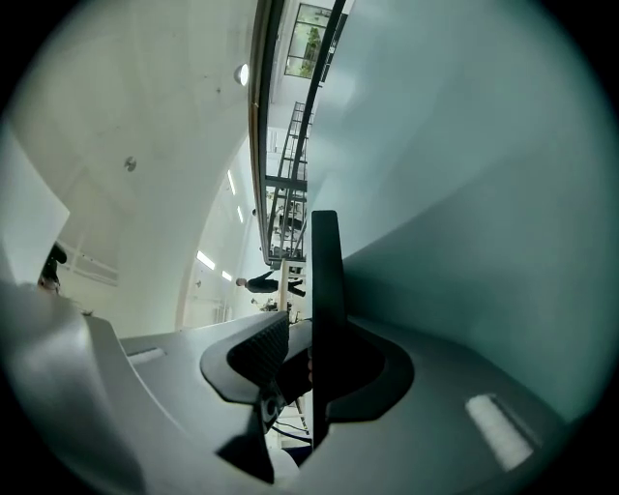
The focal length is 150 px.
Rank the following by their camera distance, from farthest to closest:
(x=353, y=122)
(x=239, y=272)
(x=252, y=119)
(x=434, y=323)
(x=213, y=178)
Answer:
(x=239, y=272) → (x=213, y=178) → (x=252, y=119) → (x=353, y=122) → (x=434, y=323)

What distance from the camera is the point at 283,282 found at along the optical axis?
59.64 inches

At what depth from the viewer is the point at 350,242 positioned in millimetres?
125

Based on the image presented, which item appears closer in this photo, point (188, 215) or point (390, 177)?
point (390, 177)

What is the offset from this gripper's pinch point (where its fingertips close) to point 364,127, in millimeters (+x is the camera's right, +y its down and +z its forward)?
(57, -158, 0)

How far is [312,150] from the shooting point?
36.4 centimetres

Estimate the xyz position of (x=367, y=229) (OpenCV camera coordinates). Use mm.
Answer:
(42, -9, 101)

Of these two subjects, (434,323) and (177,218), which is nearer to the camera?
(434,323)

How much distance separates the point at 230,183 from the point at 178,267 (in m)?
4.192

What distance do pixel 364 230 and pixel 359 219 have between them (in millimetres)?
12

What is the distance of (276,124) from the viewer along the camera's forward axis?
410.1cm

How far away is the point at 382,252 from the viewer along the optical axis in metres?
0.082

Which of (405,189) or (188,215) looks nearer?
(405,189)

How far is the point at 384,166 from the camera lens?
3.22 inches

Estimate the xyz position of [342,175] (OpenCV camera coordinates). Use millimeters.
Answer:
(38, -75, 151)

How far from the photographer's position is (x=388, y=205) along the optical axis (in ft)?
0.257

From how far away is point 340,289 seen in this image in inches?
3.23

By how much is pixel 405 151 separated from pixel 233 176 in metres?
6.166

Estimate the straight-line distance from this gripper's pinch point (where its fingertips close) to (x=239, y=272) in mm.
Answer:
7162

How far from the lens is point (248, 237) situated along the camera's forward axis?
6753 millimetres

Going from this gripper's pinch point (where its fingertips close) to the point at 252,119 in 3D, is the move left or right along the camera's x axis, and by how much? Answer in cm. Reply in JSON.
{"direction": "left", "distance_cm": 22.4}

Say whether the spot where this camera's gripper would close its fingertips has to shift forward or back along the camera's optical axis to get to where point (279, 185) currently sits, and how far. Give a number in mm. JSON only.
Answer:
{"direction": "forward", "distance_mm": 741}

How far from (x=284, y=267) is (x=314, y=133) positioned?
4.557 ft

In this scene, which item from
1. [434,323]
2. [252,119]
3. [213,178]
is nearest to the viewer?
[434,323]

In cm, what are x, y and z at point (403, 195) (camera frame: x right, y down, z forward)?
(4.9, -2.4, 6.6)

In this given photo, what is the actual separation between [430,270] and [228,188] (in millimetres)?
6093

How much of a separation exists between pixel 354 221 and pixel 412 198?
0.061 meters
